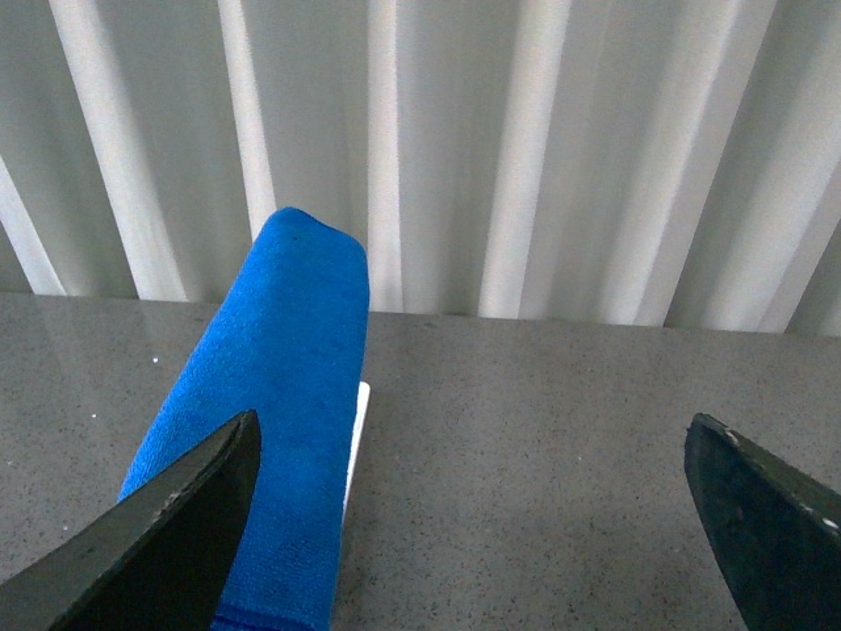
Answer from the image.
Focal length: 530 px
L/R of the blue fluffy towel near [279, 354] w.r.t. gripper - Left.
jaw tips to the blue fluffy towel near [279, 354] forward along the gripper's axis - 0.185 metres.
